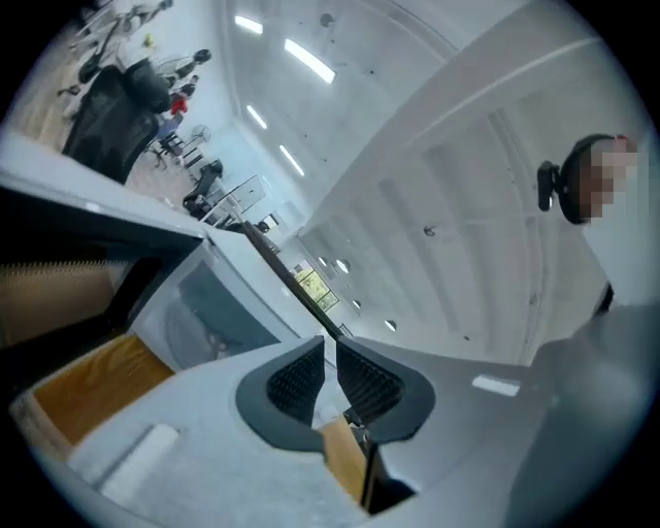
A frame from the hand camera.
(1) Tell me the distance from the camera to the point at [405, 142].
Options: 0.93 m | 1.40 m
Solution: 0.93 m
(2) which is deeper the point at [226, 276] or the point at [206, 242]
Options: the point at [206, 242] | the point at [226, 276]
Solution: the point at [226, 276]
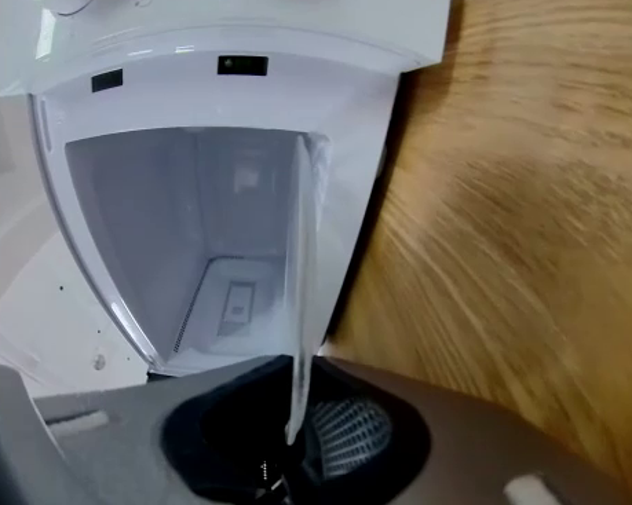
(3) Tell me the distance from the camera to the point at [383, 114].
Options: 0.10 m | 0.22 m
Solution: 0.10 m
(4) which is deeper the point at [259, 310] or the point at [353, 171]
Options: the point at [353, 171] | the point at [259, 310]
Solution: the point at [259, 310]
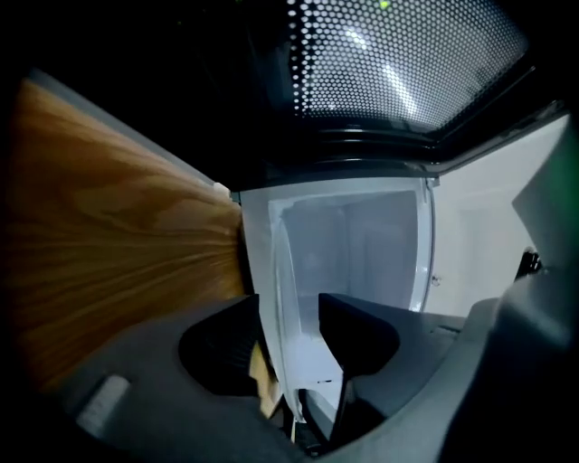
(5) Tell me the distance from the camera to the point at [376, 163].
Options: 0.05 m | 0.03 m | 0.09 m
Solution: 0.09 m
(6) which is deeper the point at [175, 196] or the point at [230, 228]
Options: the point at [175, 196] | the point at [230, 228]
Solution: the point at [230, 228]
